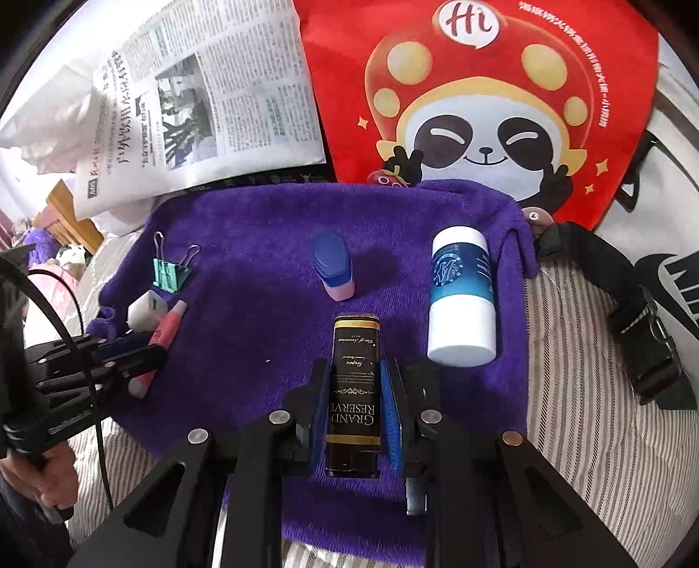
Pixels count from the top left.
Measured from the camera, pixel 342,467 is 9cm away.
Measured from the camera, pixel 188,174 is 19cm away.
Measured from the camera, pixel 280,153 is 19cm away.
